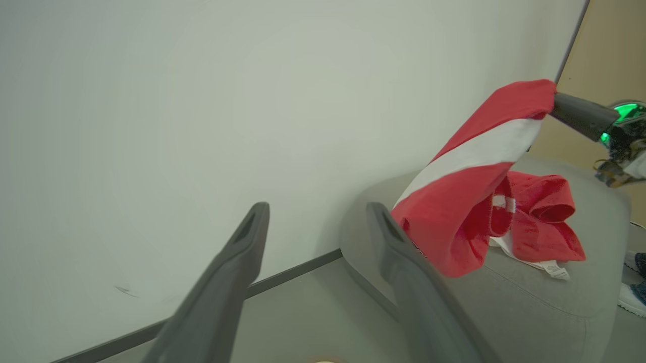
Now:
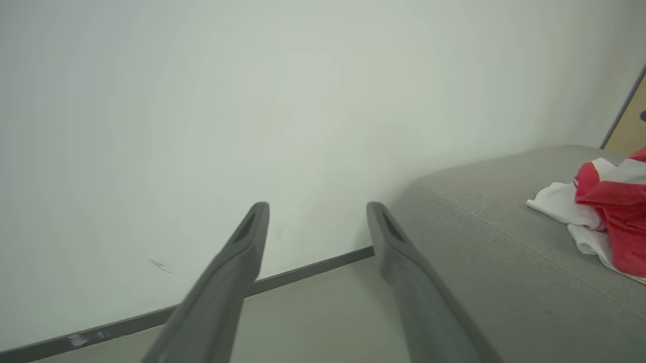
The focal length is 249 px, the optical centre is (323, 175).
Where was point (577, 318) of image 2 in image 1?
[490, 298]
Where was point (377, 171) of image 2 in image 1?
[330, 184]
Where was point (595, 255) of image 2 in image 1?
[499, 247]
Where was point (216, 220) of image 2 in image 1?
[180, 242]
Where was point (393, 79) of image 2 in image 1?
[338, 104]
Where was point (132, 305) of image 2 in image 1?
[98, 332]
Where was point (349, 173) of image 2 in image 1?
[305, 188]
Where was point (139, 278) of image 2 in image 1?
[104, 305]
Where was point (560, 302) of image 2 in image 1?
[477, 286]
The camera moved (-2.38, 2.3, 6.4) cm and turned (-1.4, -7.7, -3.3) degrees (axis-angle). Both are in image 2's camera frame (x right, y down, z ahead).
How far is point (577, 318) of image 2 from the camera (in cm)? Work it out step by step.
Same point in image 1: (490, 298)
Lens distortion: too large to triangulate
Depth by eye ≈ 33.7 cm
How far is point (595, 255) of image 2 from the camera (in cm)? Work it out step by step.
Same point in image 1: (499, 247)
Lens distortion: too large to triangulate
Depth by eye ≈ 35.8 cm
